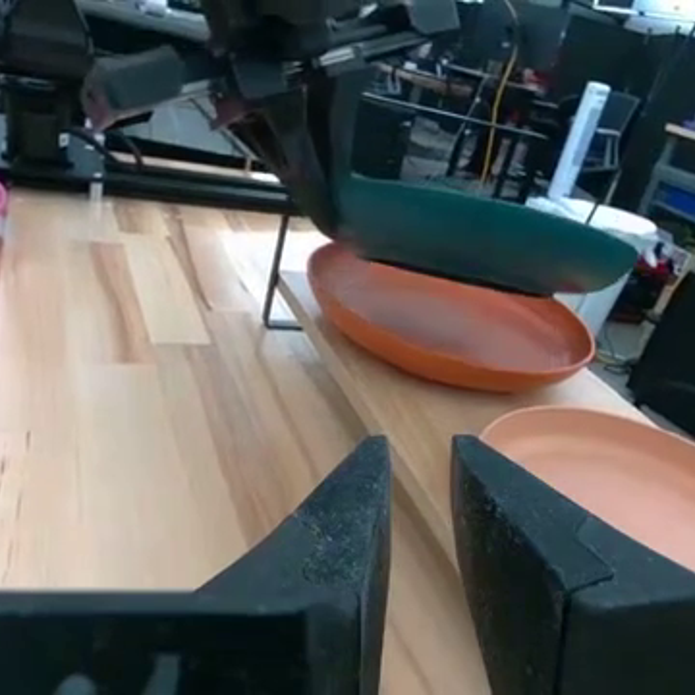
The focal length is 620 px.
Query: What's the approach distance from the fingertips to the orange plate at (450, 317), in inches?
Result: 12.9
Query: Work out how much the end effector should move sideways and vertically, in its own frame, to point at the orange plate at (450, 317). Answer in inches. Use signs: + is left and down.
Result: (-1.9, 3.0)
